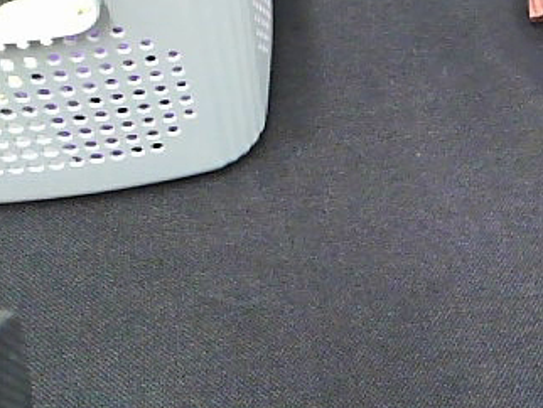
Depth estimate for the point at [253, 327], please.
around 0.401 m

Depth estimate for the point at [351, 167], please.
around 0.452 m

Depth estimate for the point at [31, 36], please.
around 0.355 m

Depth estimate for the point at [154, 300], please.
around 0.417 m

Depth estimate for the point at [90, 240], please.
around 0.445 m

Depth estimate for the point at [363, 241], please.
around 0.422 m

